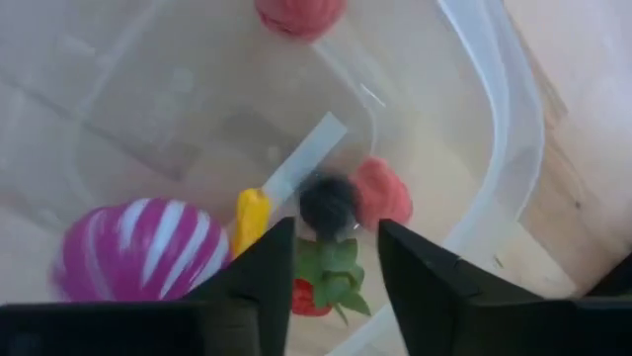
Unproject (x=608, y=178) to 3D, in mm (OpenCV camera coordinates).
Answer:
(187, 0, 202)

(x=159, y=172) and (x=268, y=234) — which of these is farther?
(x=159, y=172)

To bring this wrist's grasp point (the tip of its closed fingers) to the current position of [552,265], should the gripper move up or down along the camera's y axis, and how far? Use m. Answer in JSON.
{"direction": "down", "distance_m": 0.042}

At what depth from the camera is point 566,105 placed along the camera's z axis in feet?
0.562

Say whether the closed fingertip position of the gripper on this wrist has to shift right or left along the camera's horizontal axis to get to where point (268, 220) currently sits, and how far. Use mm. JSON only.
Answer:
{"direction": "left", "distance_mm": 32}

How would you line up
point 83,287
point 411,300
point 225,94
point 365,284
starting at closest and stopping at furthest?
point 411,300 → point 83,287 → point 225,94 → point 365,284

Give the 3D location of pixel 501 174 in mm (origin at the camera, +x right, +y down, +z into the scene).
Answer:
(103, -2, 177)

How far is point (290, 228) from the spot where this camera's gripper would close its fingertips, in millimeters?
22

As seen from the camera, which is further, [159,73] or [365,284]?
[365,284]

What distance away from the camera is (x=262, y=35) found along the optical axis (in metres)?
0.121

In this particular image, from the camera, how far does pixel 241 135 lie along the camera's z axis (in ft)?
0.436

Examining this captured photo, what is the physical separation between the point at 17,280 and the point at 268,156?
117 millimetres

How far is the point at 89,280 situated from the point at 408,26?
5.96 inches

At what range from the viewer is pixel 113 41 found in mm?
110

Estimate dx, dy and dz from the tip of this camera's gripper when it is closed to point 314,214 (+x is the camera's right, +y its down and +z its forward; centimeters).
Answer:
(-1.1, -0.3, 3.2)

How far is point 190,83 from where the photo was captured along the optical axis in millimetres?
121

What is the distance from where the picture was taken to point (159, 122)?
12.3 centimetres

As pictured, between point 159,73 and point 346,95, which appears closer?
point 159,73

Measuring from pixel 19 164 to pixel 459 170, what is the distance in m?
0.192

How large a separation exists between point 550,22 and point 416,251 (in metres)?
0.144

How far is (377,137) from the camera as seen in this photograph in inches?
5.87

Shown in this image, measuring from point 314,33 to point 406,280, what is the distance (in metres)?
0.094

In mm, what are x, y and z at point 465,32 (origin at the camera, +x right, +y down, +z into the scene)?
(67, -65, 141)

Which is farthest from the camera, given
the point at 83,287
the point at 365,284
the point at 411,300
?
the point at 365,284

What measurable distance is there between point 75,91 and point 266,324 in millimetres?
108

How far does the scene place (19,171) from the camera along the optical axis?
0.387ft

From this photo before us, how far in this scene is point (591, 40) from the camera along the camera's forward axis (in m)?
0.159
